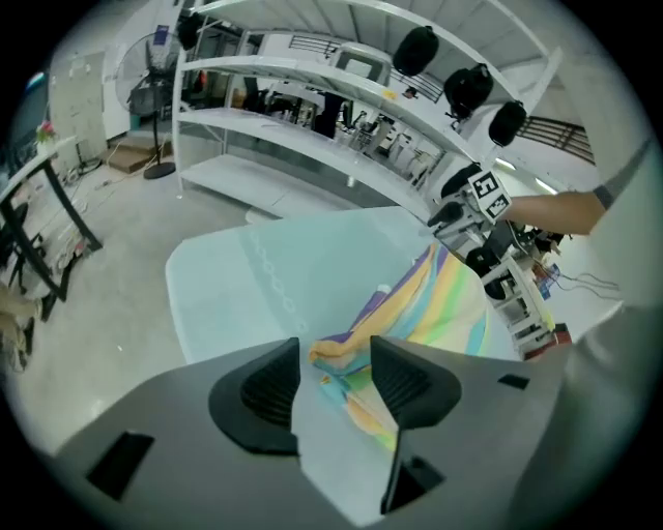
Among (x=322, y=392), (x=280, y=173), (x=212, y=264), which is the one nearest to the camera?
(x=322, y=392)

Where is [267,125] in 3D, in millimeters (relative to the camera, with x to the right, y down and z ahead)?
(-381, -832, 713)

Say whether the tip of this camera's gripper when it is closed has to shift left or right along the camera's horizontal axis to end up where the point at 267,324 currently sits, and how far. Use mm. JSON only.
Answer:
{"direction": "left", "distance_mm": 72}

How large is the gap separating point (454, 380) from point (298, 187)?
1.47m

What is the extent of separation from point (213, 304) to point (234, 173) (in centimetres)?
144.8

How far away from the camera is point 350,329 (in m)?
0.17

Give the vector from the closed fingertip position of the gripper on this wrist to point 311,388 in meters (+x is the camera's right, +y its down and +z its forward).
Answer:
(-0.027, 0.063, 0.012)

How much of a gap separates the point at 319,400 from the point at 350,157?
1073 mm

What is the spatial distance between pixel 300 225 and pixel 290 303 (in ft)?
0.45

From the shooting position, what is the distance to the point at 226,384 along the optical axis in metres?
0.04

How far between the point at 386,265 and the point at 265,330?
223mm

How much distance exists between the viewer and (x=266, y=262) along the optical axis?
18.8cm

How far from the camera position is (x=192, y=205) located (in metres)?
0.96

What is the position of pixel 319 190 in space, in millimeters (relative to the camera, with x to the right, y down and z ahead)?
(-111, -689, 1382)

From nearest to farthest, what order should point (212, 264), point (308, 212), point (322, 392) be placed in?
point (322, 392), point (212, 264), point (308, 212)

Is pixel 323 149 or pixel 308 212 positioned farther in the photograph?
pixel 308 212

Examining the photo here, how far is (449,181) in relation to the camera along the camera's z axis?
1.978ft

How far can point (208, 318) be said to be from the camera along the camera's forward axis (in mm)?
125

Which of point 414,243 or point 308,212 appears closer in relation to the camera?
point 414,243

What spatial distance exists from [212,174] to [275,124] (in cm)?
67.1

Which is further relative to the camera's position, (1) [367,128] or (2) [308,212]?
(1) [367,128]

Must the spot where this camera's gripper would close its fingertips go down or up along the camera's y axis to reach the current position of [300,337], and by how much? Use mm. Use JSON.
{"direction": "down", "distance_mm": 23}

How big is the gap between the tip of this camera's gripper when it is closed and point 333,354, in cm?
4.2

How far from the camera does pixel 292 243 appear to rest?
22.3 centimetres

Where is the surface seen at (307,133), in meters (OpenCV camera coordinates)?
(-0.172, -0.932, 0.906)

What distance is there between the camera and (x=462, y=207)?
288 mm

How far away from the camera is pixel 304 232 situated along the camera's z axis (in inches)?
9.67
